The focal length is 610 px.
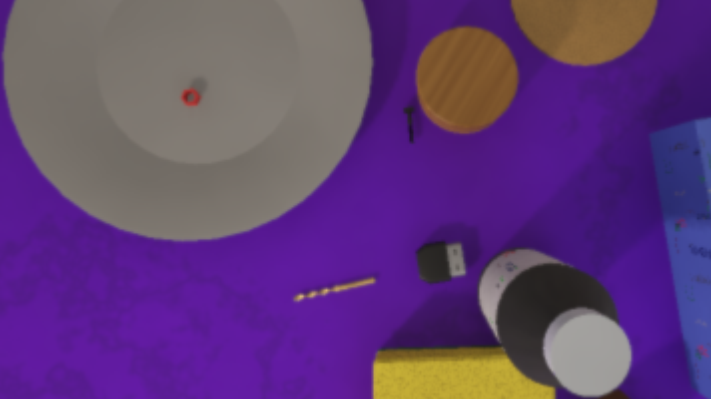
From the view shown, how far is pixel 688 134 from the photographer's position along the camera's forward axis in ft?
1.040

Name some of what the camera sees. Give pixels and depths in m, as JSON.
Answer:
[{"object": "bottle", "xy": [534, 312], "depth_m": 0.248}, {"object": "plug", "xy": [440, 262], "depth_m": 0.379}, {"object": "cylinder", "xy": [466, 78], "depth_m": 0.353}, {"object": "plate", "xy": [172, 30], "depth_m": 0.405}]

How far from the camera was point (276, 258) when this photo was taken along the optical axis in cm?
40.1

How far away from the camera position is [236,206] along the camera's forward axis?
389 mm

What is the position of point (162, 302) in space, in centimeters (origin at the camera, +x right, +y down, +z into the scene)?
(-11.8, 6.4, 40.9)

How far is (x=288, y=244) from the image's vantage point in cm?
40.0

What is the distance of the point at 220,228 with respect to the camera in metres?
0.387

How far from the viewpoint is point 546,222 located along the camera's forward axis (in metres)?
0.381

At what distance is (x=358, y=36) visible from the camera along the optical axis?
1.242 ft

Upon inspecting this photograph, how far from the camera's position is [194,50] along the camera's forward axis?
0.404 meters
